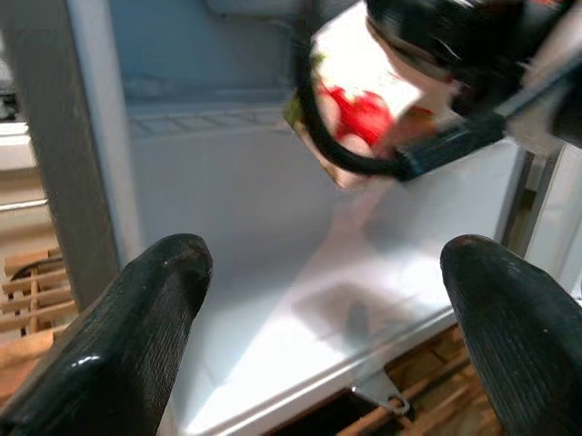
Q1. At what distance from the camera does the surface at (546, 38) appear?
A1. Close to 13.5 centimetres.

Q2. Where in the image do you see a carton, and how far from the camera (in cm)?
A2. (360, 113), 16.0 centimetres

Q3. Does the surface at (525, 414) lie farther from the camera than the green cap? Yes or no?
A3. I can't find the green cap in this picture.

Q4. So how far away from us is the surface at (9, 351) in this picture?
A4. Approximately 35.7 centimetres.

